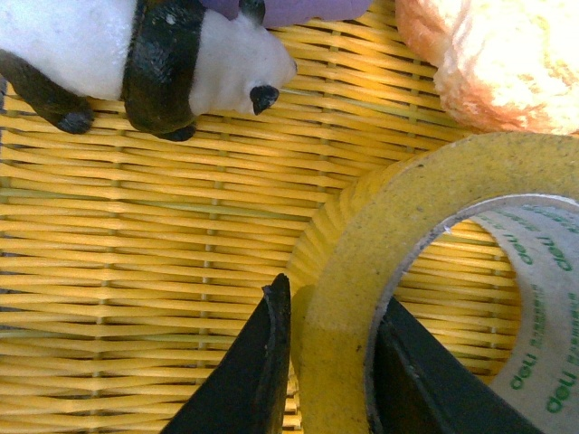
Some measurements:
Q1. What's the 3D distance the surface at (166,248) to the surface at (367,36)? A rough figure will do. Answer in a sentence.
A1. From the surface at (166,248) to the surface at (367,36) it is 0.11 m.

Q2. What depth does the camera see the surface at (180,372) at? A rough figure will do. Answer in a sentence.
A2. Along the camera's viewing axis, the surface at (180,372) is 0.12 m out.

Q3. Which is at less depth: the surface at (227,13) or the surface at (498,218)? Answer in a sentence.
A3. Between the surface at (227,13) and the surface at (498,218), the lens is nearest to the surface at (227,13).

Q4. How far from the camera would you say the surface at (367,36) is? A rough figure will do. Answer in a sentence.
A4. The surface at (367,36) lies at roughly 0.13 m from the camera.

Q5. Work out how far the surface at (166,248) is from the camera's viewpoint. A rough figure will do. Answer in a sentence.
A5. Seen from the camera, the surface at (166,248) lies at a depth of 0.12 m.

